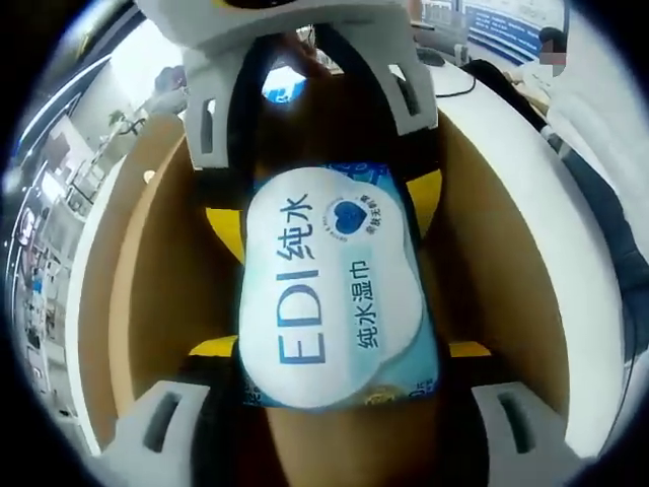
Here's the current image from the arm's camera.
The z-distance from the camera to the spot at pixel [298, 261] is 0.085 meters.
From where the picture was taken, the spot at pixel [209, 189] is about 0.086 meters away.
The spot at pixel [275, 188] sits 0.100 meters from the camera.
